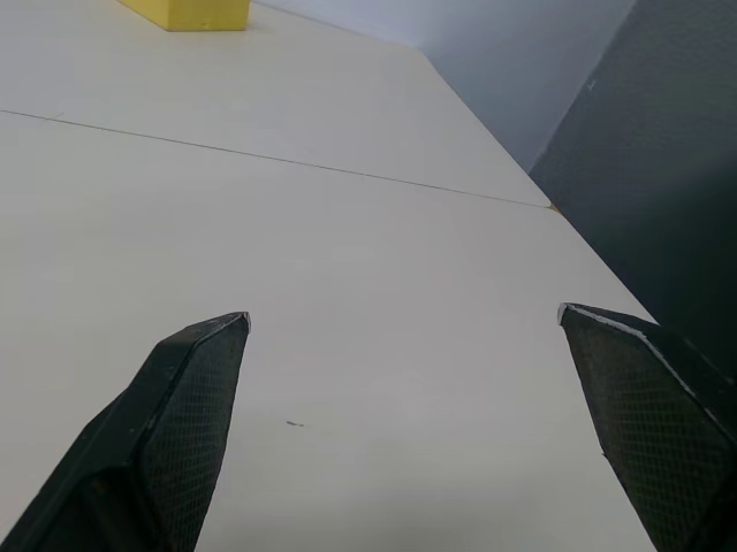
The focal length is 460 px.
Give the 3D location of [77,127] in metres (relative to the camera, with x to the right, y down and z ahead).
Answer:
(-0.173, -0.088, 0.274)

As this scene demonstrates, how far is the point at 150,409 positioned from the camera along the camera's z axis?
6.2 centimetres

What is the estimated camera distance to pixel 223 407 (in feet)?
0.284

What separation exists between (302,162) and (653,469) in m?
0.291

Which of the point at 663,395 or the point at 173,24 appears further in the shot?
the point at 173,24

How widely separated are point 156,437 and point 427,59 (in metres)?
0.815

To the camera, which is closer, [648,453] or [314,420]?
[648,453]

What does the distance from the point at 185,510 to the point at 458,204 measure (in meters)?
0.313

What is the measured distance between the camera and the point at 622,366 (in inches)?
3.08

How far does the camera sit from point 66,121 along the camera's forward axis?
27.4 centimetres

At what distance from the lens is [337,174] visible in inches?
12.94

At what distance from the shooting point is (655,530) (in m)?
0.069

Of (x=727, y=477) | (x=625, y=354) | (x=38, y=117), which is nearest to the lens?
(x=727, y=477)

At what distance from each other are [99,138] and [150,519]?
0.273 metres

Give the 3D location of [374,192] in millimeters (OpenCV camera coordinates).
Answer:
(9, -57, 324)

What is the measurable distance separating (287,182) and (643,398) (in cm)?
25.8

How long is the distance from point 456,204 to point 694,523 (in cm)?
30.2

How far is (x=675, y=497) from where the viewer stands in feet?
0.214

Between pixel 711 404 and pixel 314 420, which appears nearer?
pixel 711 404

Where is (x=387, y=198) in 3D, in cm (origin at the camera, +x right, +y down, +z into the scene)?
(1.8, -5.3, 32.4)

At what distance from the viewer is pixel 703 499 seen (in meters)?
0.060

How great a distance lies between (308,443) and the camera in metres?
0.144

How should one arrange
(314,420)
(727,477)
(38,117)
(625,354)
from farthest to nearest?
(38,117) > (314,420) > (625,354) > (727,477)
